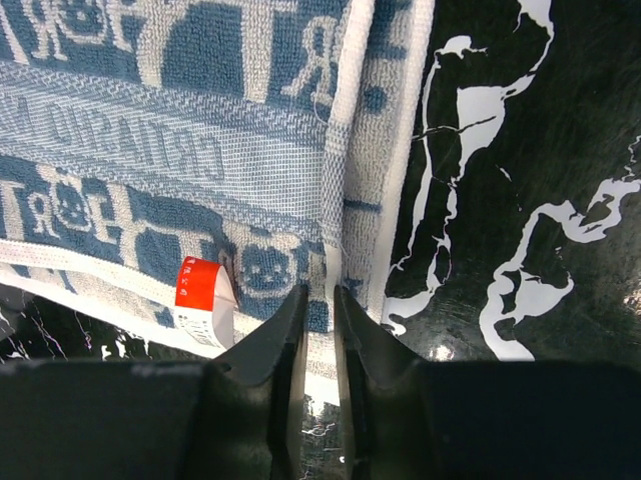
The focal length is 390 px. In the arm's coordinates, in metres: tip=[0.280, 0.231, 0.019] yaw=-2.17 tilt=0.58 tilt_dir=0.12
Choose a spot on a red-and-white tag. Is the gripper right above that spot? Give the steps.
Red-and-white tag: pixel (205, 302)
Spot straight below the gripper: (324, 289)
Error right in the image ≈ -0.041 m
Error up in the image ≈ -0.004 m
Image right, in the arm's axes = (cos(yaw), sin(yaw)) = (cos(-2.17), sin(-2.17)) = (-0.564, -0.826)
Image up, in the arm's axes = (-sin(yaw), cos(yaw)) = (0.826, -0.564)
Move = error right * image right + error up * image up = -0.041 * (-0.564, -0.826) + (-0.004) * (0.826, -0.564) = (0.020, 0.036) m
Goal = tip + move = (0.280, 0.231) + (0.020, 0.036) = (0.300, 0.267) m
Distance to move = sqrt(0.020^2 + 0.036^2) = 0.041 m
Lined up (within 0.02 m)? 0.041 >= 0.02, so no
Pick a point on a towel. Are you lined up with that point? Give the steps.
Towel: pixel (230, 132)
Spot straight below the gripper: (324, 289)
Error right in the image ≈ -0.034 m
Error up in the image ≈ 0.058 m
Image right, in the arm's axes = (cos(yaw), sin(yaw)) = (cos(-2.17), sin(-2.17)) = (-0.564, -0.826)
Image up, in the arm's axes = (-sin(yaw), cos(yaw)) = (0.826, -0.564)
Move = error right * image right + error up * image up = -0.034 * (-0.564, -0.826) + 0.058 * (0.826, -0.564) = (0.067, -0.005) m
Goal = tip + move = (0.280, 0.231) + (0.067, -0.005) = (0.347, 0.226) m
Distance to move = sqrt(0.067^2 + (-0.005)^2) = 0.067 m
Lined up (within 0.02 m)? 0.067 >= 0.02, so no
